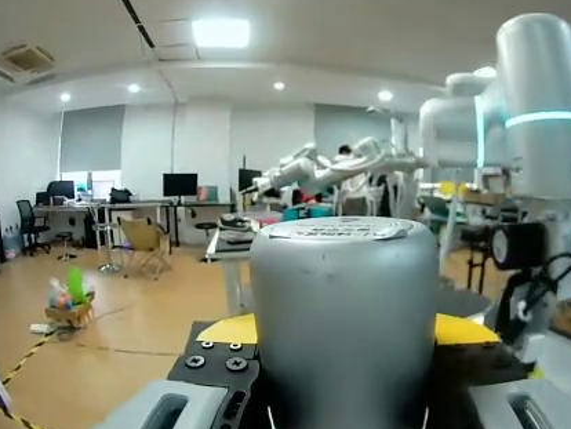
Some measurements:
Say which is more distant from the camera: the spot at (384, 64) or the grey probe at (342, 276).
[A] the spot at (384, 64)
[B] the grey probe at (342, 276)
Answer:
A
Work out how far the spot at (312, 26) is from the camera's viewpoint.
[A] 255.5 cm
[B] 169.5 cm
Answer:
A
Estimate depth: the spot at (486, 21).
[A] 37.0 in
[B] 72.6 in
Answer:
B
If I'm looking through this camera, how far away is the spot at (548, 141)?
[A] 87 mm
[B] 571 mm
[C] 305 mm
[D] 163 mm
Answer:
D
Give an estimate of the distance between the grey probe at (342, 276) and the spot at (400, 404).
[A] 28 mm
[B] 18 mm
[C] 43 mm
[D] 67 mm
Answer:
C
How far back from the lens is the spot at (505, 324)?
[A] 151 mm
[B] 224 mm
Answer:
B
